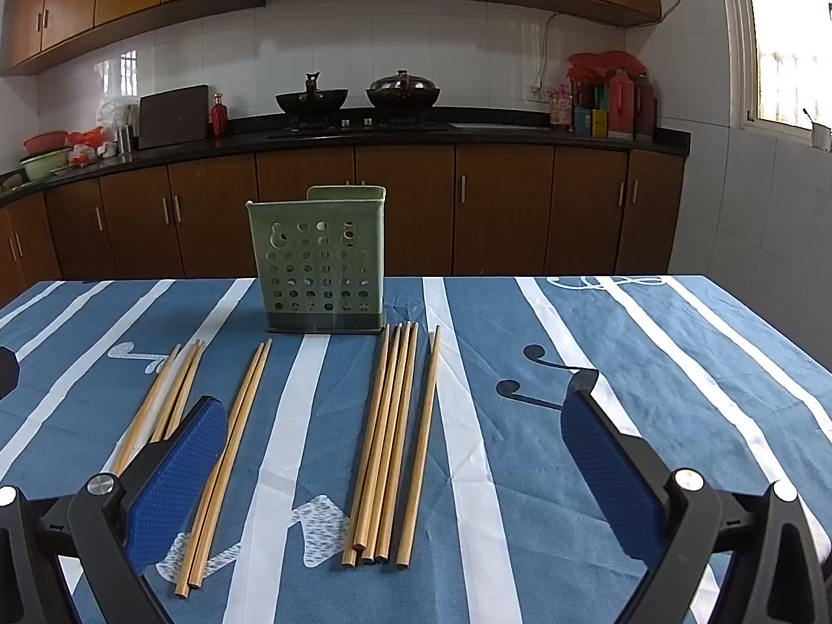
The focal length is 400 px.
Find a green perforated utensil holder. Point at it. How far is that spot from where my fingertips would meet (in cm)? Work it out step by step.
Where the fingertips would meet: pixel (399, 392), depth ≈ 12.9 cm
Green perforated utensil holder: pixel (322, 260), depth ≈ 39.0 cm
Forward = object depth - fingertip depth = 39.0 - 12.9 = 26.1 cm
Right of the fingertips ≈ -7.3 cm
Down from the fingertips ≈ -5.8 cm
Total distance = sqrt(forward^2 + right^2 + down^2) = sqrt(26.1^2 + (-7.3)^2 + (-5.8)^2) = 27.7 cm
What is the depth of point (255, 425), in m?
0.293
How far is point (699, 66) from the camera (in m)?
1.261
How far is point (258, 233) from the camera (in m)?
0.376
